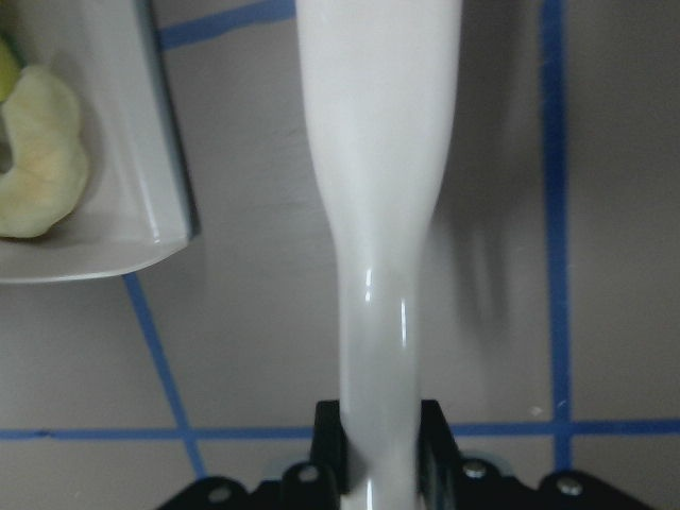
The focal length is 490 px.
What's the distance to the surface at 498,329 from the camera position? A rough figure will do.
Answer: 26 cm.
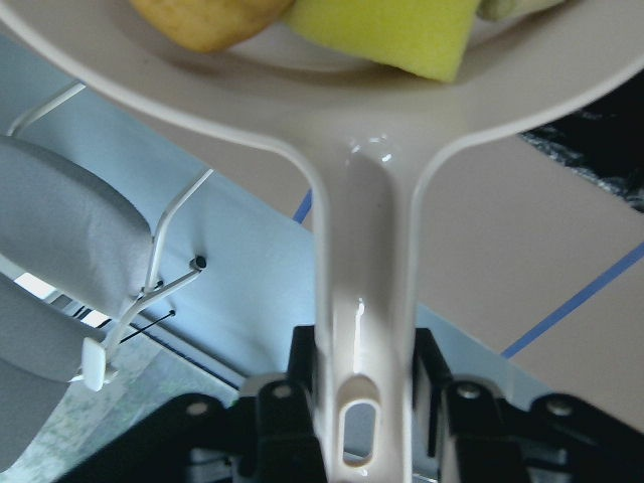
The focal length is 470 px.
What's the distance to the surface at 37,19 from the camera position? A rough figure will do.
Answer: 11 cm.
